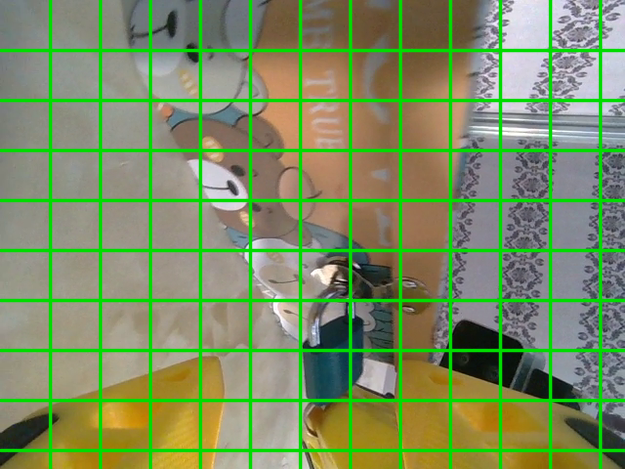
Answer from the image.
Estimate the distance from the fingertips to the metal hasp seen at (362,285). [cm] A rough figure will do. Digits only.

3

